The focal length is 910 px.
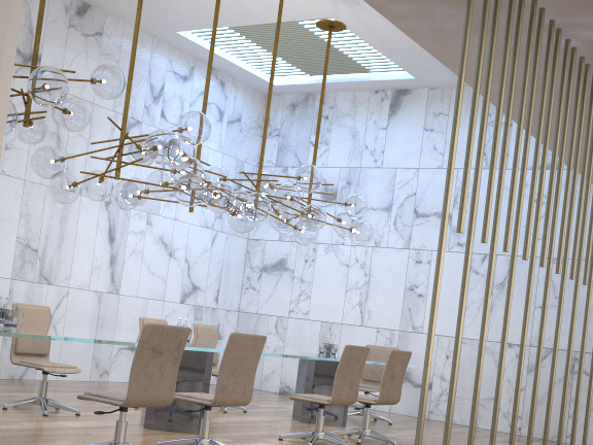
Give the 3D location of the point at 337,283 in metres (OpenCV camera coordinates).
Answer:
(0.64, 0.98, 14.54)

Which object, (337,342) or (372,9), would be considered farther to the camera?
(337,342)

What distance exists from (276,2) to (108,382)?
5620 mm

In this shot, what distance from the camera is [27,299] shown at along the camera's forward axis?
11451mm

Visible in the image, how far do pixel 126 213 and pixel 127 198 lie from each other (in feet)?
15.5

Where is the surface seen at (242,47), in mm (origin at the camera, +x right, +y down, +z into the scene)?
(-845, -2694, 14366)

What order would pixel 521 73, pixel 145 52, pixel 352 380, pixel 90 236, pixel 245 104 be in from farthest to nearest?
pixel 245 104 > pixel 145 52 > pixel 90 236 > pixel 352 380 > pixel 521 73

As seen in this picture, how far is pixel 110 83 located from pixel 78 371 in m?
2.93

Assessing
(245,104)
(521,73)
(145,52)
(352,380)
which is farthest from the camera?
(245,104)

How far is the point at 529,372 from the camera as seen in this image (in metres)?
12.7

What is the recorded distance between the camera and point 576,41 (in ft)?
13.8

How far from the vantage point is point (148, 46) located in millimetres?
13261

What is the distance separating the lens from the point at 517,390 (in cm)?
373

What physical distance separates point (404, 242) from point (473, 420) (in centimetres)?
1080

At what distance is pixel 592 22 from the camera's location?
394 cm

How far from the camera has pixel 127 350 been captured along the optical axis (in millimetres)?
13080

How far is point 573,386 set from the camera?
488 inches

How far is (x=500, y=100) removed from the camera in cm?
337

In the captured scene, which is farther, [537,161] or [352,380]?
[352,380]

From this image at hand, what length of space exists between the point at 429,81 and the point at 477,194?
11.0 metres

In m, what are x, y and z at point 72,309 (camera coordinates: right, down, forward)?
(-3.01, 1.17, 12.13)

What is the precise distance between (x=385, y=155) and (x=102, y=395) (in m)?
9.02

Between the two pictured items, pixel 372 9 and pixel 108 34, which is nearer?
pixel 372 9
